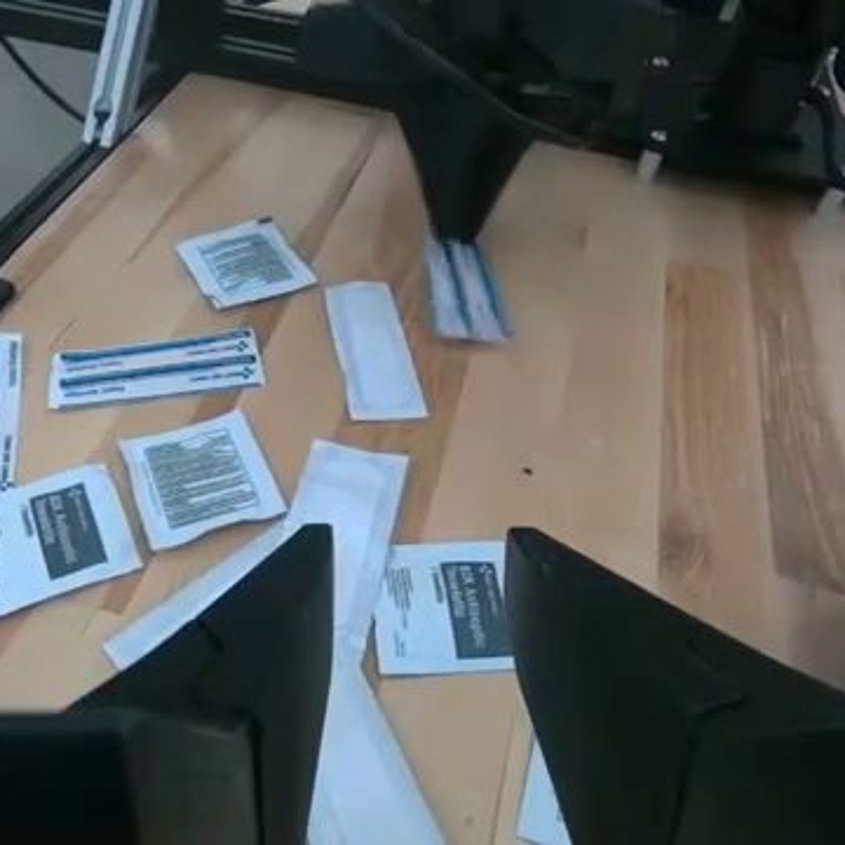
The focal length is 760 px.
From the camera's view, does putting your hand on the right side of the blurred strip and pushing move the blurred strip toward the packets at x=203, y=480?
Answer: yes
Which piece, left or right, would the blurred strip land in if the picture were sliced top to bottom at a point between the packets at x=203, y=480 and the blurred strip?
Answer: right
